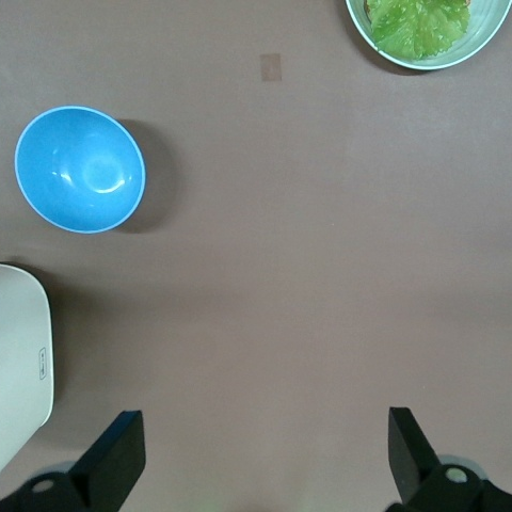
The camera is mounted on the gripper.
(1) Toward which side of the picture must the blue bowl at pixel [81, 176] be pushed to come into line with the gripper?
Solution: right
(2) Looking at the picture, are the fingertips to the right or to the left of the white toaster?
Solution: right
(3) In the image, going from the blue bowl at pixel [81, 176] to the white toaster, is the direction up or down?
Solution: down
